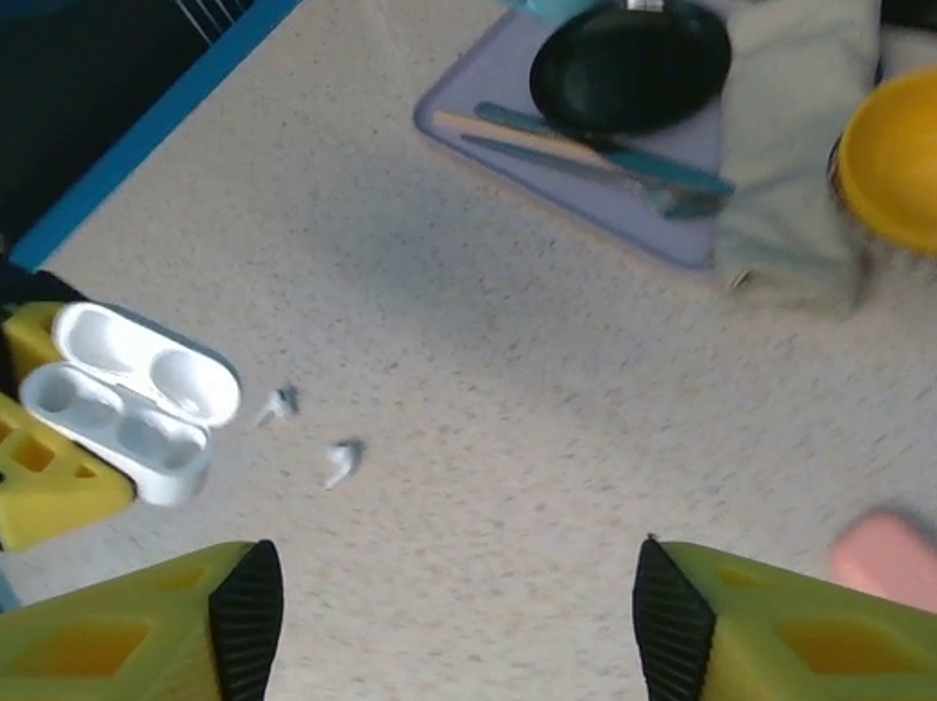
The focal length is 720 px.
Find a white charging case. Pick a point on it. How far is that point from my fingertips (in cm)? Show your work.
Where the fingertips would meet: pixel (455, 577), depth ≈ 9.3 cm
White charging case: pixel (136, 395), depth ≈ 22.0 cm
Forward = object depth - fingertip depth = 22.0 - 9.3 = 12.7 cm
Right of the fingertips ≈ -9.7 cm
Down from the fingertips ≈ -0.9 cm
Straight-line distance = √(forward² + right² + down²) = √(12.7² + (-9.7)² + (-0.9)²) = 16.0 cm
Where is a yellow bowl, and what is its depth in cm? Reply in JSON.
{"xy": [930, 167], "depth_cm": 39.7}
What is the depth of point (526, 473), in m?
0.44
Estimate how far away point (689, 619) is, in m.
0.07
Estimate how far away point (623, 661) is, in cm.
37.0
